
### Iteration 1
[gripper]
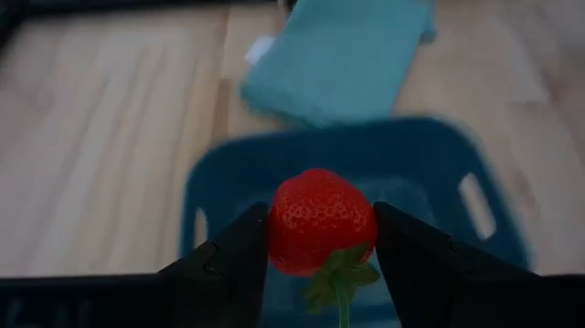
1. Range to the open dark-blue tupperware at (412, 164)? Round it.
8 inches
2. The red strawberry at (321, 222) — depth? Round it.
4 inches

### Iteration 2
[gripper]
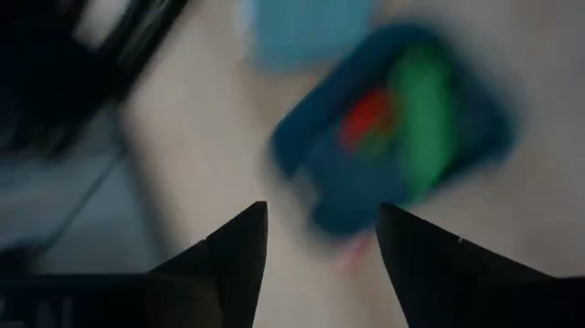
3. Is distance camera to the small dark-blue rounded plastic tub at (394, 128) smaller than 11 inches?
yes
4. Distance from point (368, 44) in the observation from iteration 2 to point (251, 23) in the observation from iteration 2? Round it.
7 inches
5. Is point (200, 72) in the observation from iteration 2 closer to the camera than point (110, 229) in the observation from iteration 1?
no

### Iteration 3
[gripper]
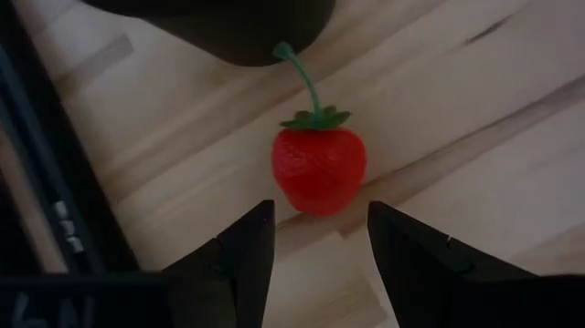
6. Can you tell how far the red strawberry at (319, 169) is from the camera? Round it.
5 inches
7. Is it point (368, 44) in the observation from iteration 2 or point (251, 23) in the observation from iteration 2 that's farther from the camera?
point (251, 23) in the observation from iteration 2
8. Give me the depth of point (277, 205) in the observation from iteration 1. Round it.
4 inches
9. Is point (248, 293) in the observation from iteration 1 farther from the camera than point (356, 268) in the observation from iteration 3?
no
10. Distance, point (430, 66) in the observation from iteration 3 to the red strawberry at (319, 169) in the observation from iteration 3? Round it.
3 inches
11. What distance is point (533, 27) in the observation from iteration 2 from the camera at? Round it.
7 inches
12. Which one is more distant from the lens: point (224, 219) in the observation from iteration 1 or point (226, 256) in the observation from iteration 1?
point (224, 219) in the observation from iteration 1
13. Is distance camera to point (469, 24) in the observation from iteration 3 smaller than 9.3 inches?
yes
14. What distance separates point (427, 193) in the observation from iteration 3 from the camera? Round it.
5 inches
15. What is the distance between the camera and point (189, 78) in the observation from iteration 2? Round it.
15 inches
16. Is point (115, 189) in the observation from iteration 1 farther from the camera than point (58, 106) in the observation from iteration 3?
yes
